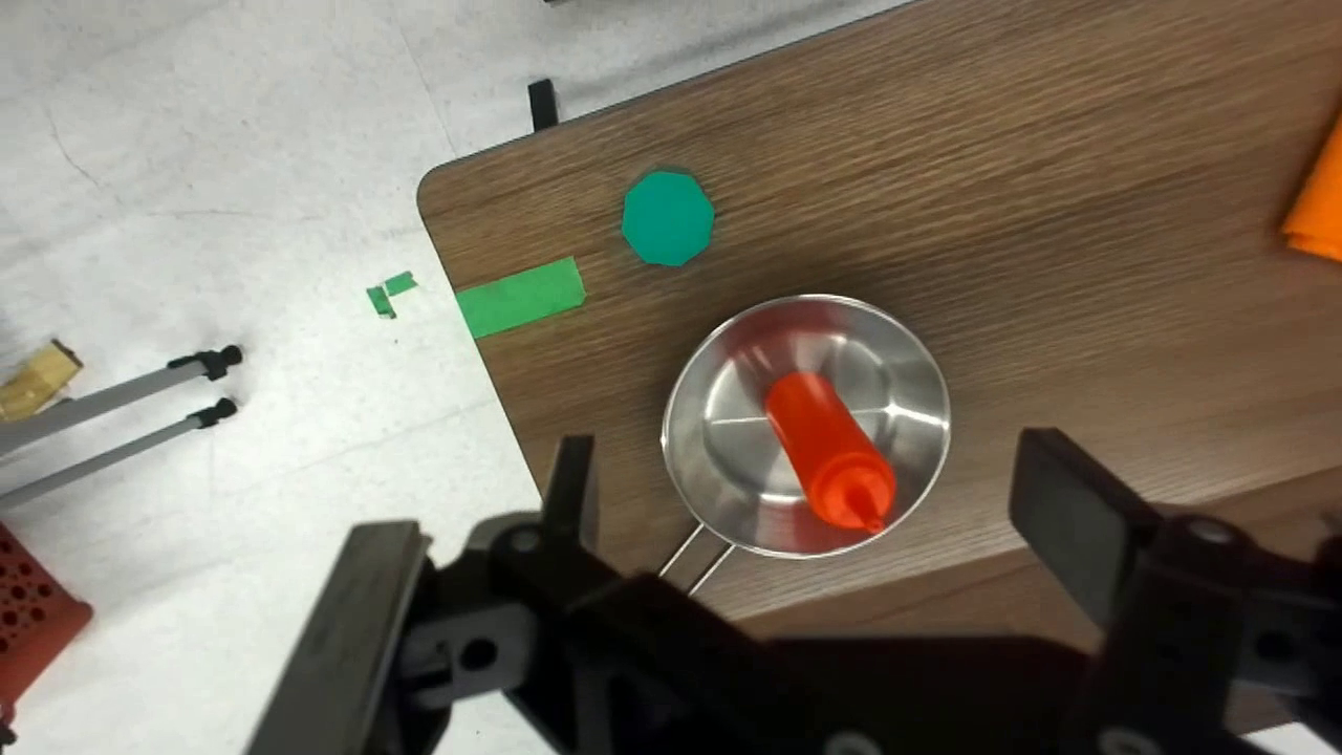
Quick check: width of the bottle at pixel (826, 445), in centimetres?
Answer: About 3.3cm across.
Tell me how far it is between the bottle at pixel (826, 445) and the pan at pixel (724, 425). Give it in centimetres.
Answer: That's roughly 8.3cm.
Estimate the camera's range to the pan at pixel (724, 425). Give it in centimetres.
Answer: Around 39.1cm.
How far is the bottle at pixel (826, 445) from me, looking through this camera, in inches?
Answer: Depth: 12.5in.
